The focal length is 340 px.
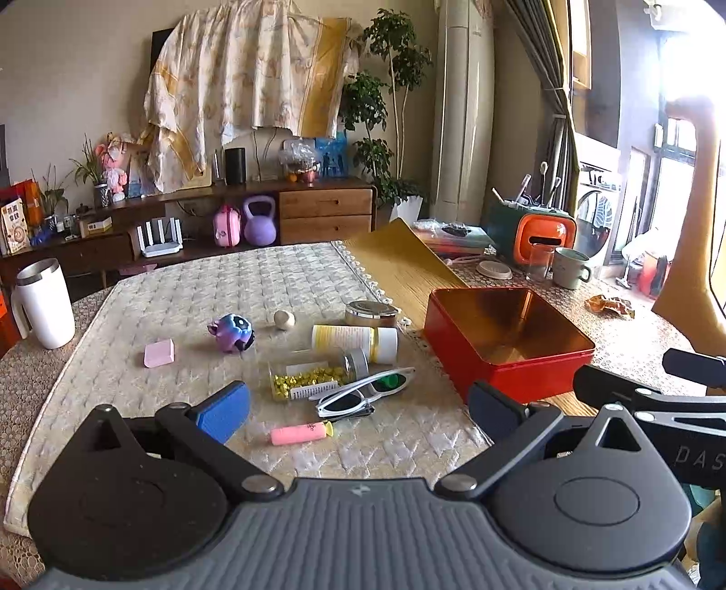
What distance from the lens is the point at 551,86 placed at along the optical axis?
125.9 cm

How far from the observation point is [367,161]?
185.7 centimetres

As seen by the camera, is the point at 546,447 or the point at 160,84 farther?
the point at 160,84

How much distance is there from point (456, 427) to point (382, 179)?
164.3 cm

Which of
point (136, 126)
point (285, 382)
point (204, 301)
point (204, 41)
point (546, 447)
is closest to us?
point (546, 447)

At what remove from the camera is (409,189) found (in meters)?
1.836

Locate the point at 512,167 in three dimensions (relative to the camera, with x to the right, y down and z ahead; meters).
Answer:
(0.872, -0.767, 1.687)

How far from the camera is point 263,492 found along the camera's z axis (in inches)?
2.23

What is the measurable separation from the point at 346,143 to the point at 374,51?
1.956 feet

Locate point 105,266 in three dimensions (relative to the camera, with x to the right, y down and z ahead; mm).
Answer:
(-1411, -200, 1499)

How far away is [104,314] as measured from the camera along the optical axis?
488 mm

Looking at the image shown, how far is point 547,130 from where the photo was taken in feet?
4.627

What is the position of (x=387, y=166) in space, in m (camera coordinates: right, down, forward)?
(0.165, -0.793, 1.881)

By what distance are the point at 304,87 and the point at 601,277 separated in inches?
96.69

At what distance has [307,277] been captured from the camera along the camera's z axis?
2.108ft

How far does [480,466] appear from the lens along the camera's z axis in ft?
0.212

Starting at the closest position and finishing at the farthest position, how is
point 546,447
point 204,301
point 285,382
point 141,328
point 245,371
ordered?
point 546,447 → point 285,382 → point 245,371 → point 141,328 → point 204,301

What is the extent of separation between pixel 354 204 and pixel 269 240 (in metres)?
0.490

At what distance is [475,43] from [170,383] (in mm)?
2040

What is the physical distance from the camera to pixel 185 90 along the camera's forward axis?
140.8 cm

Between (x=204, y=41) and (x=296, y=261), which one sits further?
(x=204, y=41)

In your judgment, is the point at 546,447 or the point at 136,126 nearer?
the point at 546,447

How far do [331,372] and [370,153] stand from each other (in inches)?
66.62
